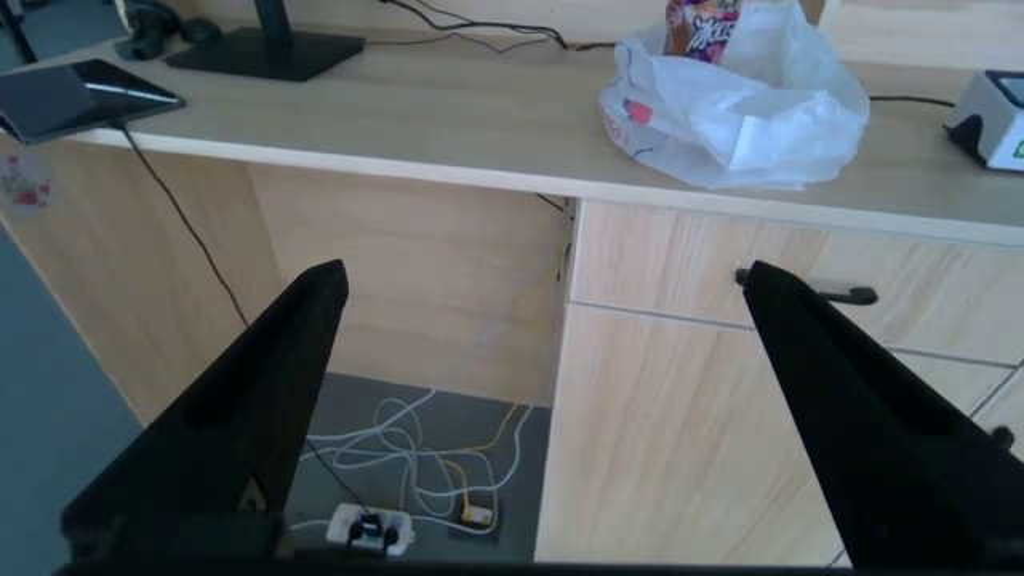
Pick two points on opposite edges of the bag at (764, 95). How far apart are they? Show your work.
Real size: about 23.0 cm
Edges: (602, 95), (866, 95)
Size in the image = 866 - 602 = 264 px
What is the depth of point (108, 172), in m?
0.735
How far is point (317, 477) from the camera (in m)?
1.150
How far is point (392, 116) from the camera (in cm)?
53.8
